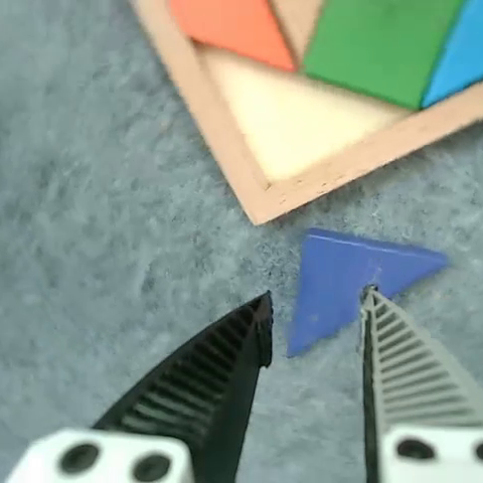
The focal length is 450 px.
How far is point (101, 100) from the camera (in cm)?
15.2
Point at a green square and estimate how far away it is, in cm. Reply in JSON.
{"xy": [373, 47], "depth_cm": 12.8}
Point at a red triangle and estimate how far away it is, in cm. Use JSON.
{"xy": [242, 27], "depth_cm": 13.1}
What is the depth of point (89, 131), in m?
0.156
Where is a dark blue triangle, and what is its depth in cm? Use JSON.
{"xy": [340, 264], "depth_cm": 15.2}
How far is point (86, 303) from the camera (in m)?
0.176
